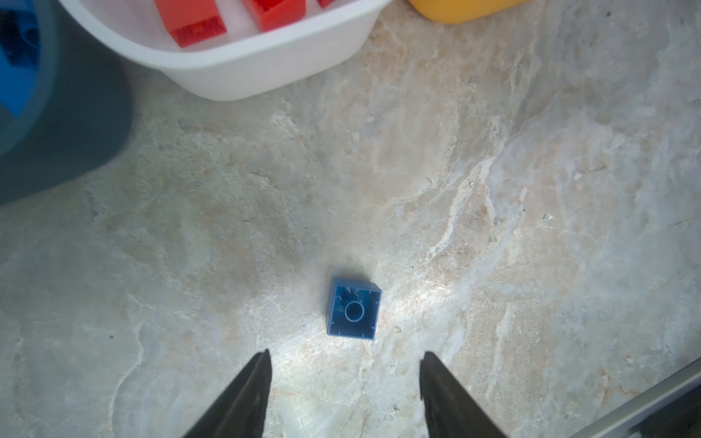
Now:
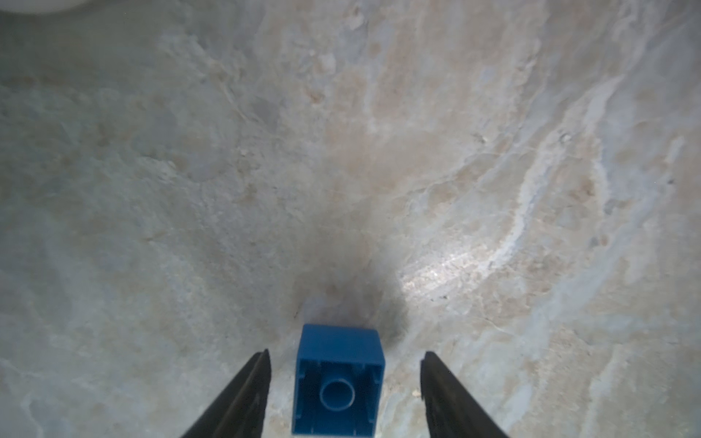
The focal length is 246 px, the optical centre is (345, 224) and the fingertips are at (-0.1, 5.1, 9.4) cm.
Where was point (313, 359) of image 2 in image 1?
[343, 286]
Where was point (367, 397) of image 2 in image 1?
[370, 313]
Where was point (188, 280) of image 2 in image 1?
[264, 247]
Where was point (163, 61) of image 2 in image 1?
[271, 127]
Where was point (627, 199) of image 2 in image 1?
[504, 217]
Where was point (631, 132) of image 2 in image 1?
[502, 183]
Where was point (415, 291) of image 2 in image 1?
[396, 262]
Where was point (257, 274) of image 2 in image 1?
[306, 246]
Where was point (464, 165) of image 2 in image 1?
[422, 193]
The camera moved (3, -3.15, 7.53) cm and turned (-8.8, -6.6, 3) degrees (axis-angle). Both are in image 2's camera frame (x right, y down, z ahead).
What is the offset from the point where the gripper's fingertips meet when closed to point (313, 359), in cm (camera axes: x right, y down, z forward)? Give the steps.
In image 1: (343, 286)
Lens distortion: small
Without the rotation = (343, 286) rotated by (8.8, 6.6, -3) degrees = (373, 247)
Parallax in y = 247 − 359 = -112 px
Pixels from centre = 247 − 224 = 23 px
Depth = (focal length × move down − pixels from centre × move ahead) ÷ parallax = (246 × (-3.15) − 23 × 7.53) ÷ (-112) = (-774.9 − 173.19) ÷ (-112) = -948.09 ÷ (-112) = 8.5 cm
Right of the camera ≈ -1.1 cm
Down from the camera ≈ 4.3 cm
Offset = (right, down, depth) − fingertips = (-1.1, 4.3, 8.5) − (-0.1, 5.1, 9.4) = (-1.0, -0.8, -0.9) cm
Between the fingers? maybe
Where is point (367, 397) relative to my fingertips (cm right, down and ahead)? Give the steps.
In image 1: (370, 313)
Lens distortion: small
Without the rotation = (370, 313) rotated by (8.8, 6.6, -3) degrees = (401, 271)
Parallax in y = 271 − 397 = -126 px
Pixels from centre = 271 − 224 = 47 px
Depth = (focal length × move down − pixels from centre × move ahead) ÷ parallax = (246 × (-3.15) − 47 × 7.53) ÷ (-126) = (-774.9 − 353.91) ÷ (-126) = -1128.81 ÷ (-126) = 9.0 cm
Right of the camera ≈ 0.8 cm
Down from the camera ≈ 5.9 cm
Offset = (right, down, depth) − fingertips = (0.8, 5.9, 9.0) − (-0.1, 5.1, 9.4) = (0.9, 0.8, -0.4) cm
Between the fingers? yes
